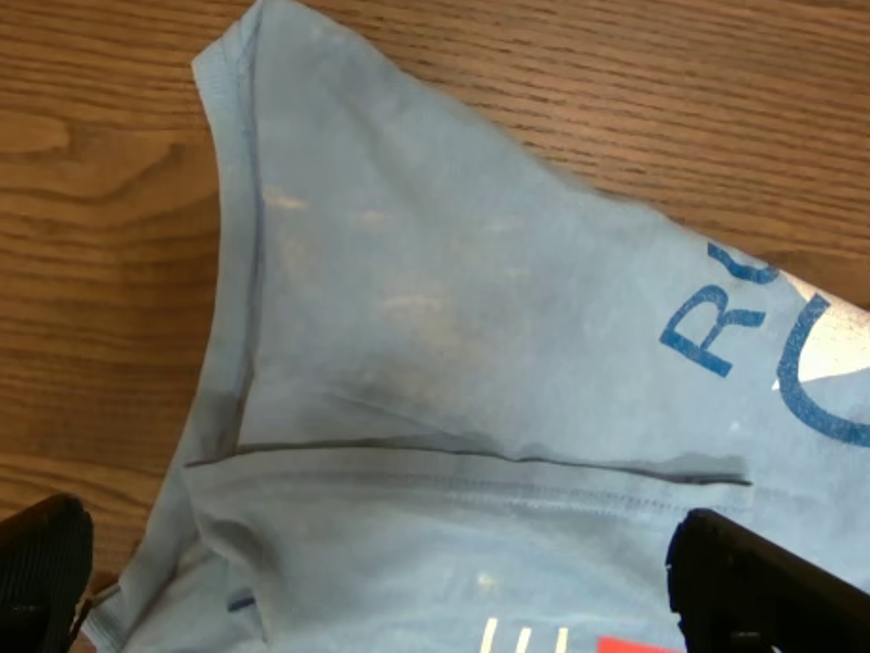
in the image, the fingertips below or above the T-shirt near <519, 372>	below
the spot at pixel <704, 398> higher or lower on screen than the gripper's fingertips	higher
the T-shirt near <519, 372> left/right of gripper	right
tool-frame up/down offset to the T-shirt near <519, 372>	4.1 centimeters down
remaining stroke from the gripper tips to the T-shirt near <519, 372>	11.4 centimeters
